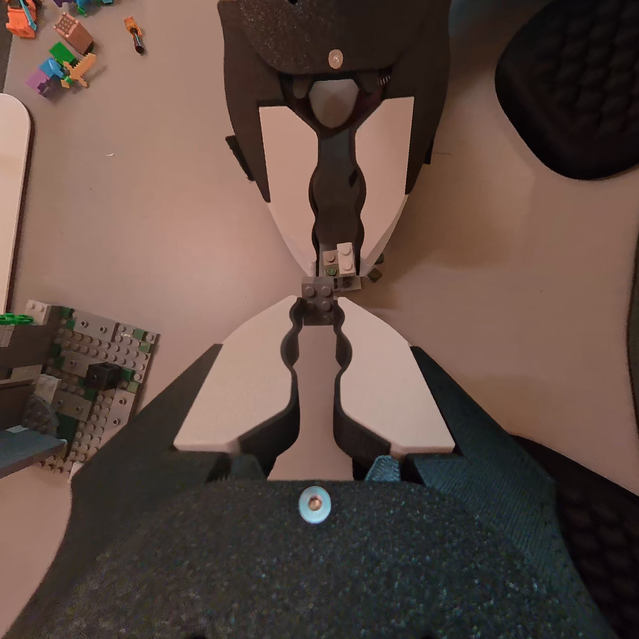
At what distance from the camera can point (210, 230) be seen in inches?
8.44

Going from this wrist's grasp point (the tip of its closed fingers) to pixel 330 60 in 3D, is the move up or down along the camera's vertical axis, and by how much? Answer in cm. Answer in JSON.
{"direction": "up", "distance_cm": 9.5}

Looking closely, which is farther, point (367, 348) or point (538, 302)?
point (538, 302)

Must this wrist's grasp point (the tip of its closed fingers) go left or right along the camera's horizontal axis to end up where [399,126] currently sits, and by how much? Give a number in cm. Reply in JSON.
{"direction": "right", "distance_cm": 3.8}

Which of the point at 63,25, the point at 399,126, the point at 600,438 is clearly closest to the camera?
the point at 399,126

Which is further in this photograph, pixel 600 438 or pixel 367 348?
pixel 600 438

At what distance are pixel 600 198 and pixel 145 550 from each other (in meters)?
0.303

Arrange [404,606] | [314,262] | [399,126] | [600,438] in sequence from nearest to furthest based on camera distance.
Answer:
[404,606] < [399,126] < [314,262] < [600,438]

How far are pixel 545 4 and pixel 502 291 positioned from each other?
21.8cm

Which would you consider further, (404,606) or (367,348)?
(367,348)

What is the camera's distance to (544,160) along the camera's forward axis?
196 millimetres

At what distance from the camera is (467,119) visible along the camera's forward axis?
8.00 inches

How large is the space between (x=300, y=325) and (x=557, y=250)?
0.203 metres

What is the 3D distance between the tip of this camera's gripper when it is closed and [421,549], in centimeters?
11.2

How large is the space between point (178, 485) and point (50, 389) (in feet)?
0.792

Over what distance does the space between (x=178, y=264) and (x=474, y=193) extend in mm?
235

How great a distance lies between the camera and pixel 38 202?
0.225m

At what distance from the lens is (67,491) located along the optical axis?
0.214 metres

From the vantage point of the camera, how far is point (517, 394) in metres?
0.194

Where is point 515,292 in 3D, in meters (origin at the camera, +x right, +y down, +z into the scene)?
(0.144, -0.020, 0.197)

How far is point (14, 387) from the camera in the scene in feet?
0.648

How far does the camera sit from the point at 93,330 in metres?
0.211

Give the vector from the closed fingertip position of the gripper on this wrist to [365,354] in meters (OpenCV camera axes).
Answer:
(0.017, 0.021, -0.053)

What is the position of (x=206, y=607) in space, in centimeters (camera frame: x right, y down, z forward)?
(-1.6, 4.1, 3.8)

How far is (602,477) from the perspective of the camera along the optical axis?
7.13 inches

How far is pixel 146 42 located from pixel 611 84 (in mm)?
349

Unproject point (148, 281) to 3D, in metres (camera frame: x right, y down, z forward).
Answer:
(-0.138, -0.030, 0.216)
